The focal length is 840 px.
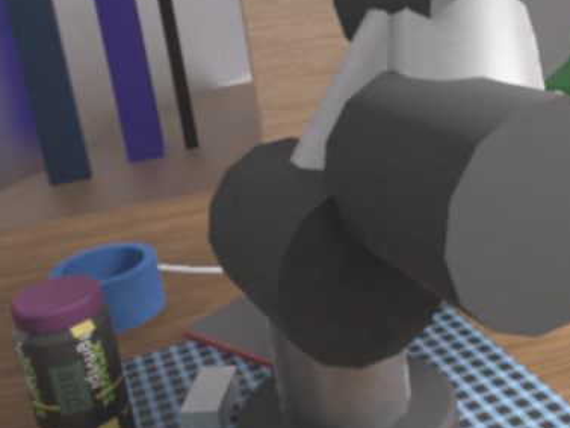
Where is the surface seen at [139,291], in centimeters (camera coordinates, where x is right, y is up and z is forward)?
(-12.9, -6.9, 76.3)

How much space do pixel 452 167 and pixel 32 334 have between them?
0.32 m

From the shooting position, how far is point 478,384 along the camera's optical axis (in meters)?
0.60

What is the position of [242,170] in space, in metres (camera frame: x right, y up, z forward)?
(-0.026, 0.027, 0.515)

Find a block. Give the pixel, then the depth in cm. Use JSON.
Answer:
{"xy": [210, 401], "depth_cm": 59.5}

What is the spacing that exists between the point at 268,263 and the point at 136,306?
0.35m

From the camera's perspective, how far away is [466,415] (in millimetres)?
567

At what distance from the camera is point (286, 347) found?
495 mm

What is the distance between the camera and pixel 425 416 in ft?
1.69

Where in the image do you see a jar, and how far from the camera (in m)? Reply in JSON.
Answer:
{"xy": [74, 375], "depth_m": 0.541}

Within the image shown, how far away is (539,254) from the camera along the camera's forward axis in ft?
1.17

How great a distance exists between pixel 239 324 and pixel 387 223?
0.36 meters

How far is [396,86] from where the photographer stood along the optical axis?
1.344 ft

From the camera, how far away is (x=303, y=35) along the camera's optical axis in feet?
7.53

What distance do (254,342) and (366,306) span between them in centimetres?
24.6

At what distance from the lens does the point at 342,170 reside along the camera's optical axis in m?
0.42
